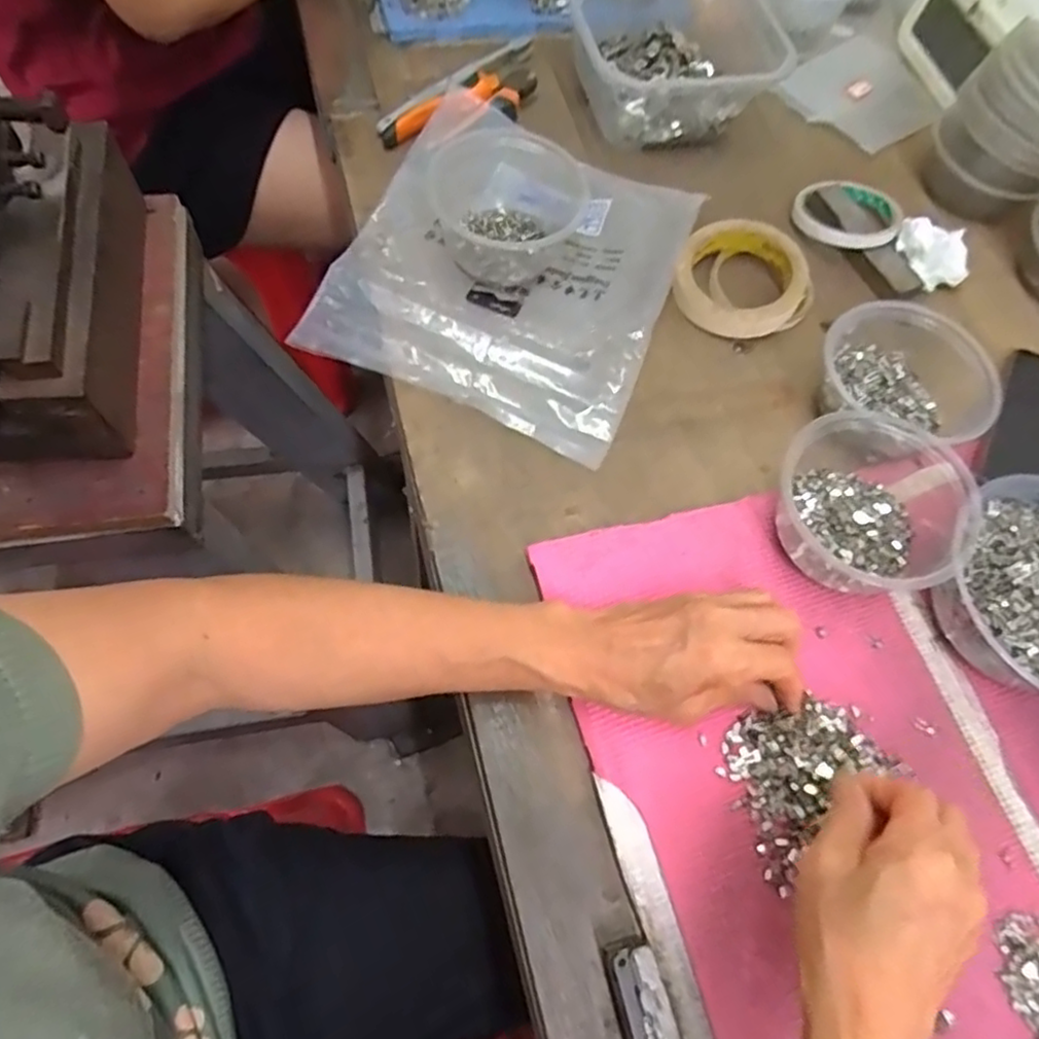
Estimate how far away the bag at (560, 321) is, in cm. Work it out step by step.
Edges: (328, 270), (632, 394)
Real span: about 24.5 cm
Span in the image = sqrt((632 - 328)^2 + (394 - 270)^2) = 328 px
Focal length: about 690 px
Distance from the camera = focal length * real span / span in the image = 690 * 24.5 / 328 = 51.5 cm
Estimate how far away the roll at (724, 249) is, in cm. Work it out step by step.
Edges: (672, 284), (812, 284)
Real span: about 10.9 cm
Span in the image = 812 - 672 = 140 px
Distance from the camera = focal length * real span / span in the image = 690 * 10.9 / 140 = 53.7 cm
